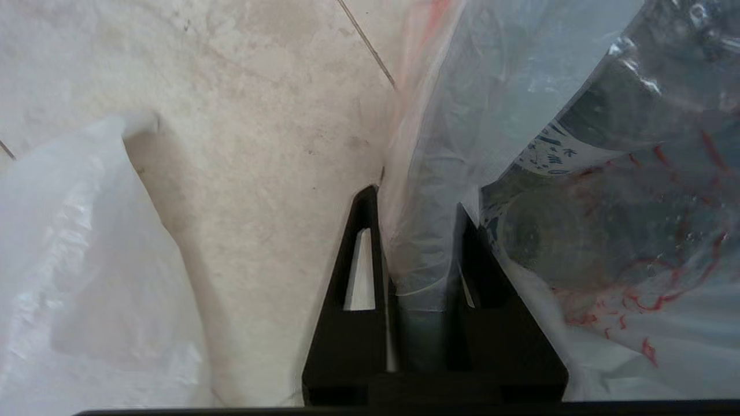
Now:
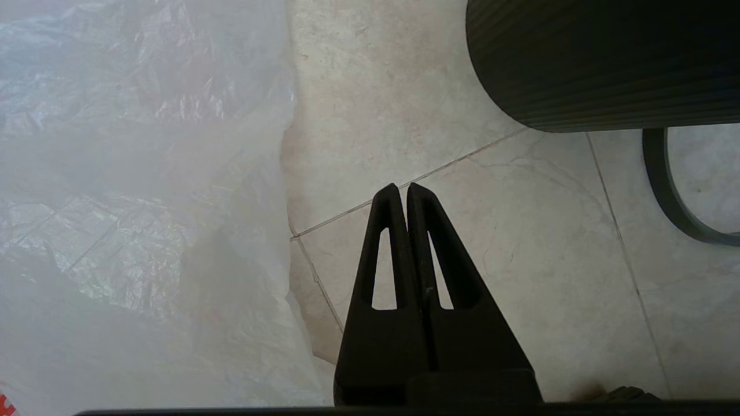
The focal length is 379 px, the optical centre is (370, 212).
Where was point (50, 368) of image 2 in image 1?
out of view
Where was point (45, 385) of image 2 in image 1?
out of view
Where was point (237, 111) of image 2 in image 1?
[145, 359]
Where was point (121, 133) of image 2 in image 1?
out of view
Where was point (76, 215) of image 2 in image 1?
out of view
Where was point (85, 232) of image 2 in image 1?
out of view
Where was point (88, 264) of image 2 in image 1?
out of view
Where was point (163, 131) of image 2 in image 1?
out of view
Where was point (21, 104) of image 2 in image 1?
out of view
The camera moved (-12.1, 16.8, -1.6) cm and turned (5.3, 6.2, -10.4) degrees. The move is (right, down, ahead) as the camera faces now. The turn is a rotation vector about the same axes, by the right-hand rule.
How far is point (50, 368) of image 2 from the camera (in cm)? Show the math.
Same point in image 1: out of view, so can't triangulate
Depth ≈ 20.5 cm
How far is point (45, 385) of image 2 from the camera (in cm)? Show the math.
Same point in image 1: out of view, so can't triangulate
Depth ≈ 20.6 cm
